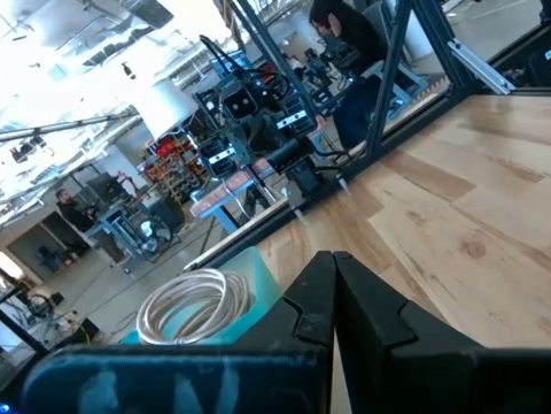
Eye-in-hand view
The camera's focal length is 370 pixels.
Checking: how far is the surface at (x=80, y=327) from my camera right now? 4.25 meters
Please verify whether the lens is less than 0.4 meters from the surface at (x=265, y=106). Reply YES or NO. NO
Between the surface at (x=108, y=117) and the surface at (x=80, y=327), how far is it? 2.47 meters
